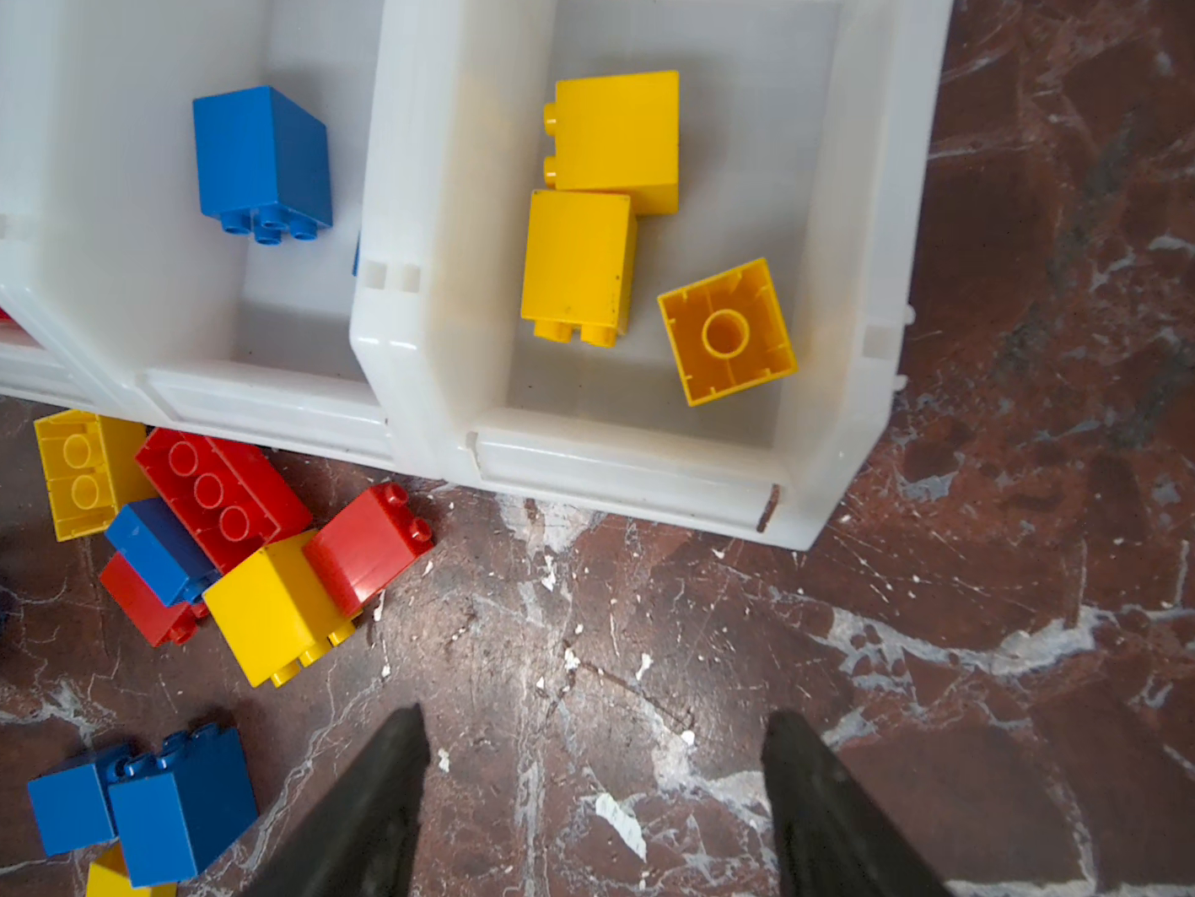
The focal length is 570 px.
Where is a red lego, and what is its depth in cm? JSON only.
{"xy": [368, 544], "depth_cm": 21.7}
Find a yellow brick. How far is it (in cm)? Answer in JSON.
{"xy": [616, 116], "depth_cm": 17.7}
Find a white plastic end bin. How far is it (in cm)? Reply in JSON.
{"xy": [790, 2], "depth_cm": 19.7}
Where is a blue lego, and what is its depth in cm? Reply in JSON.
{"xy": [262, 140], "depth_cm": 19.9}
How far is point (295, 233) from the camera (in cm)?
21.8
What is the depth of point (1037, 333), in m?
0.190
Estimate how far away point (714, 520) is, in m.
0.177
